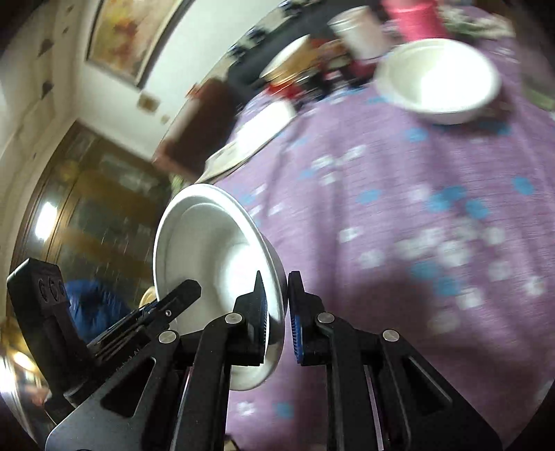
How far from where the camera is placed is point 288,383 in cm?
18.6

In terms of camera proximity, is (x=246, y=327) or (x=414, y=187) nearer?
(x=246, y=327)

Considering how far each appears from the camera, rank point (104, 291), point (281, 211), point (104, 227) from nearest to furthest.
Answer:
point (281, 211)
point (104, 291)
point (104, 227)

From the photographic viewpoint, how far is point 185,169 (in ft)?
4.385

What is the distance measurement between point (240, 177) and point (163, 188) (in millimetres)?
3023

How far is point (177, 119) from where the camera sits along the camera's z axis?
1345mm

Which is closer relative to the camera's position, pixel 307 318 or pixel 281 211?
pixel 307 318

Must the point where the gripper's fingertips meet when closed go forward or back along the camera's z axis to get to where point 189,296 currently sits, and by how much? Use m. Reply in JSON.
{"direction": "forward", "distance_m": 0.028}

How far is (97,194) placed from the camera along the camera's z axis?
221.4cm

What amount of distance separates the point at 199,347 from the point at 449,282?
0.177 metres

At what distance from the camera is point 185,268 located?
0.169m

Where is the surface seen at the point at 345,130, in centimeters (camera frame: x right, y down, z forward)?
(10.4, -14.3, 28.3)

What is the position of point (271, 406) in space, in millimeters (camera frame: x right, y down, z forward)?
(-4, 209, 183)

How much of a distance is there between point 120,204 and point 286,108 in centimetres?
301.3

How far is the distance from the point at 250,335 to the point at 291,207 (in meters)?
0.234

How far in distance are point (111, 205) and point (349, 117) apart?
10.474ft

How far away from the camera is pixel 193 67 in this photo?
4.754 ft

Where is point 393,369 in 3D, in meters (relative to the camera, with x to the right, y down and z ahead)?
(0.038, 0.046, 0.050)

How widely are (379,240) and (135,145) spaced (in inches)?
138.41

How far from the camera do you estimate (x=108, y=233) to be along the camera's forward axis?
2277 millimetres

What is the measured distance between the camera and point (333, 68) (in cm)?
28.3

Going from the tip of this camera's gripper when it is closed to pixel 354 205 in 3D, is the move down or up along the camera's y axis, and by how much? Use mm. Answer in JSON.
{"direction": "up", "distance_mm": 60}

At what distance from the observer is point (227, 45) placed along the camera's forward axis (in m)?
1.233

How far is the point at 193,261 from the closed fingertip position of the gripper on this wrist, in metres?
0.081

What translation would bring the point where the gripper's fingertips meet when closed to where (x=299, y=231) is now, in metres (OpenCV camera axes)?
(0.030, -0.030, 0.140)

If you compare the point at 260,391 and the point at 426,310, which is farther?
the point at 260,391

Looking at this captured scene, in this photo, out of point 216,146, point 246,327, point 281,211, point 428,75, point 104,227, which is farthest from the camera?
point 104,227
